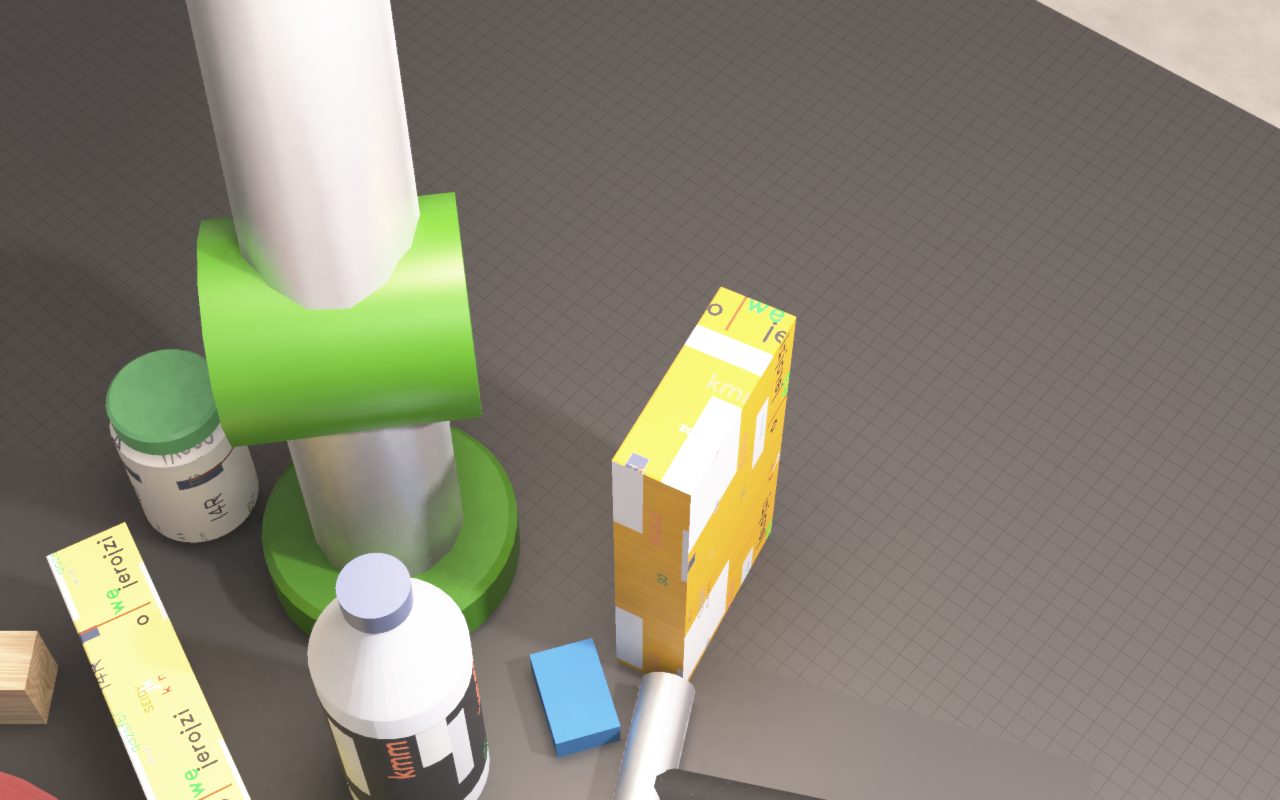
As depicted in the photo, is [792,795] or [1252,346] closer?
[792,795]

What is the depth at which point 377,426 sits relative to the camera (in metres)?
0.76

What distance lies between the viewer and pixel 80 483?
95.2 cm

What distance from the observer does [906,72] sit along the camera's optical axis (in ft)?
3.70

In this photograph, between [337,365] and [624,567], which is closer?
[337,365]

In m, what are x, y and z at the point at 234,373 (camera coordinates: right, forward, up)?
(-0.163, 0.718, 0.011)

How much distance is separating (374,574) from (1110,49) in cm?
65.6

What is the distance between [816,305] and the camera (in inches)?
40.24

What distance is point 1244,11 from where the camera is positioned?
2.03m

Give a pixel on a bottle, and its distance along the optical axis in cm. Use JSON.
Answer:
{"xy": [399, 686], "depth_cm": 73.5}

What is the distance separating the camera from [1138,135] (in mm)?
1098

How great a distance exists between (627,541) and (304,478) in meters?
0.16

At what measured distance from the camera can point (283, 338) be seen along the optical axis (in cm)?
71.6

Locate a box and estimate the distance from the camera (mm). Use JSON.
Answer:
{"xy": [699, 484], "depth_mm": 738}

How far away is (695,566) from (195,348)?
361 mm

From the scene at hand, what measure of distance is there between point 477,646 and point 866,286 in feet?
1.03

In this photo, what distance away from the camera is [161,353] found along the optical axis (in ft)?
2.89

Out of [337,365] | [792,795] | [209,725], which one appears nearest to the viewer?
[337,365]

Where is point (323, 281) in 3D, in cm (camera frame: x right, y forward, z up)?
(-12.6, 70.9, 4.7)
